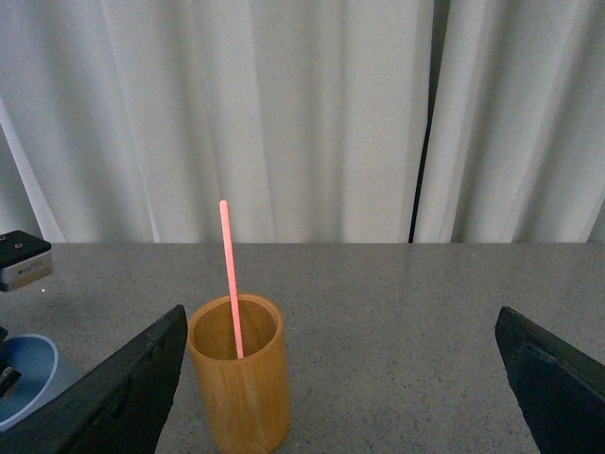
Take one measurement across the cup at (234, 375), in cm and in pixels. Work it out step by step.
Actual size: about 7.1 cm
Edge pixels: (197, 378), (286, 371)
Size in pixels = sqrt((286 - 197)^2 + (378 - 371)^2) = 89 px
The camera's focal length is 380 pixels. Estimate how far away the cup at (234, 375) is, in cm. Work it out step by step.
Depth = focal length * actual size / size in pixels = 380 * 7.1 / 89 = 30.3 cm
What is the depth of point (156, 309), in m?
0.514
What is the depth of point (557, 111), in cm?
54.8
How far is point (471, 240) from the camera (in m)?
0.667
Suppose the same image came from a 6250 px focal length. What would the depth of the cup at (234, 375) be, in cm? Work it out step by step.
Depth = focal length * actual size / size in pixels = 6250 * 7.1 / 89 = 498.6 cm
